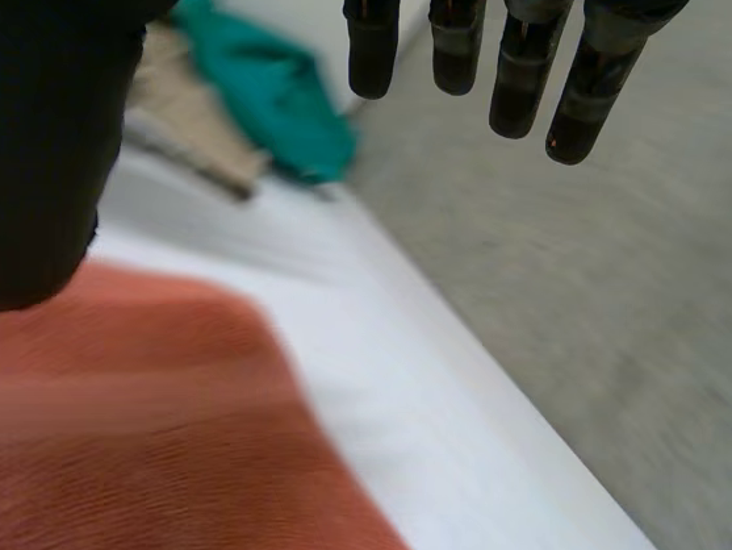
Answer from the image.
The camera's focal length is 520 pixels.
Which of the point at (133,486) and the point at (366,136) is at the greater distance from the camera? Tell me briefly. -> I think the point at (366,136).
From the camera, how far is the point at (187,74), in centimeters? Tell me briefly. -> That's 51.9 centimetres.
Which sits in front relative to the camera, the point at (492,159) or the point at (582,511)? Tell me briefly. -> That's the point at (582,511).
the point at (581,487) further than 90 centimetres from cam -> no
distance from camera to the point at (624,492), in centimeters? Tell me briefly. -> Around 56.3 centimetres.
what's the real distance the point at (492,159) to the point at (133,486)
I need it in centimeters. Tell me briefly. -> Around 65.5 centimetres.
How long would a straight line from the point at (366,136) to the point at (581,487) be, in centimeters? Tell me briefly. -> It's about 61.5 centimetres.
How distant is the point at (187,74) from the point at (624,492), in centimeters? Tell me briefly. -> I get 63.9 centimetres.
